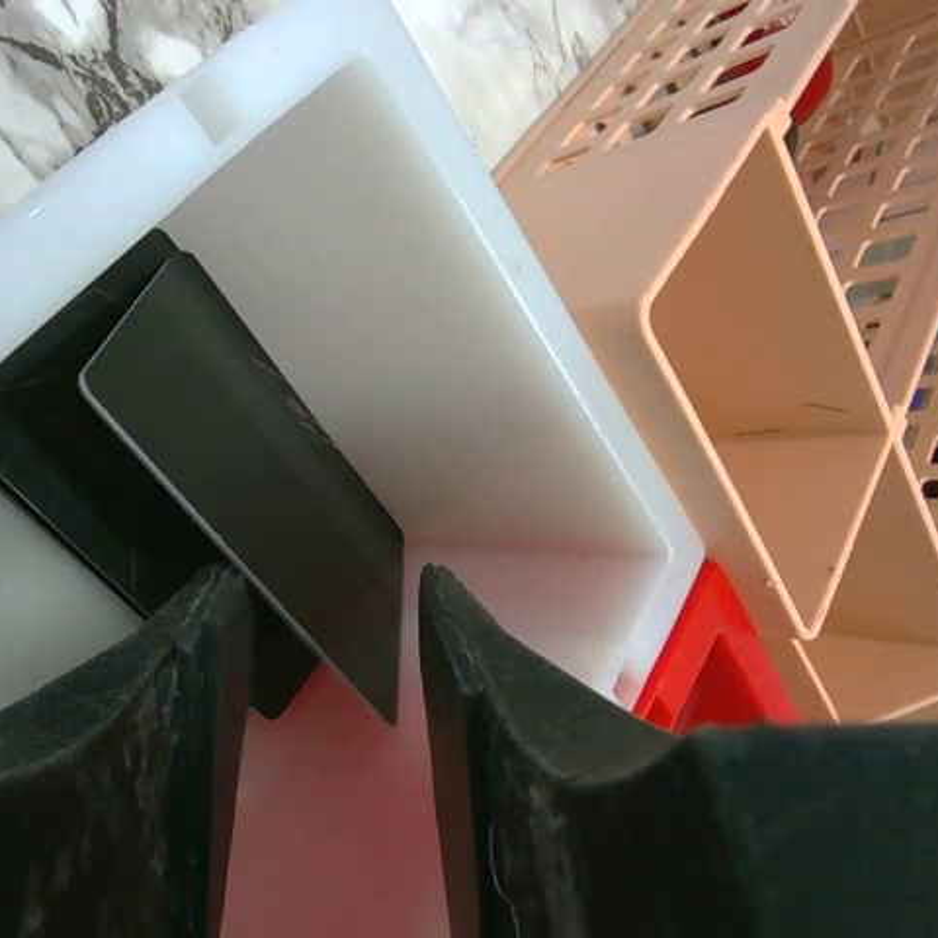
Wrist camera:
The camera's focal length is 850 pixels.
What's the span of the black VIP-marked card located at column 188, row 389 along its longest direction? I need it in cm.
9.1 cm
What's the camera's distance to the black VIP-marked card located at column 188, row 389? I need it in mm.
166 mm
